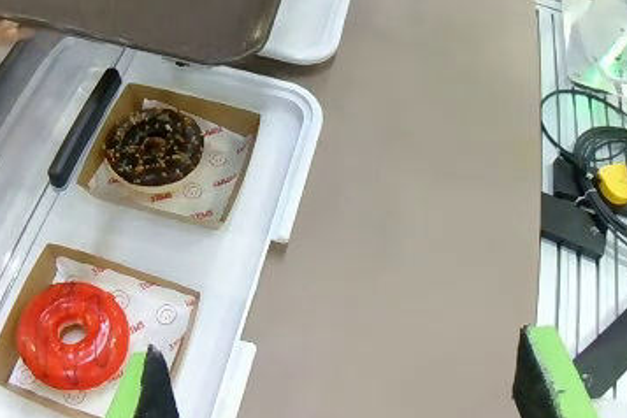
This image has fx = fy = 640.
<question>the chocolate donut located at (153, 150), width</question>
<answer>approximately 3.6 inches</answer>
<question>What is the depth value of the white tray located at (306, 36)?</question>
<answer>approximately 28.4 inches</answer>
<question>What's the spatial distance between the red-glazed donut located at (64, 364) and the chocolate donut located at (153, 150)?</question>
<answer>approximately 8.7 inches</answer>
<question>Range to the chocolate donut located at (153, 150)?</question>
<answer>approximately 23.2 inches</answer>
